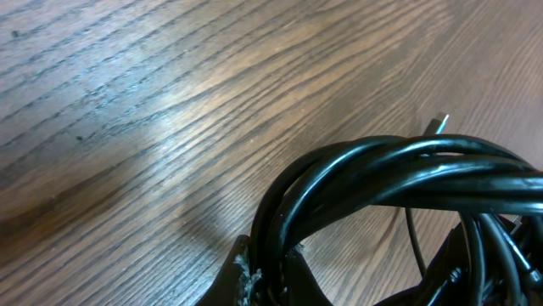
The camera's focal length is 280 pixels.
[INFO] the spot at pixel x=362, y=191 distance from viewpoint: 8.1 centimetres.
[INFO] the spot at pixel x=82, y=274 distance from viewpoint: 11.3 centimetres.
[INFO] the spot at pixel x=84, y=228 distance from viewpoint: 11.3 centimetres.
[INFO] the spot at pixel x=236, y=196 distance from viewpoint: 14.9 centimetres.
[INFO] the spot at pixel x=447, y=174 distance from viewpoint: 7.7 centimetres.
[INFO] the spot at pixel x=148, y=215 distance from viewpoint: 12.6 centimetres.
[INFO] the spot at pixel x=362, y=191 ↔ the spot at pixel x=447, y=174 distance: 2.4 centimetres.
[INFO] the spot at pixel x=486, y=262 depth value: 9.6 centimetres.
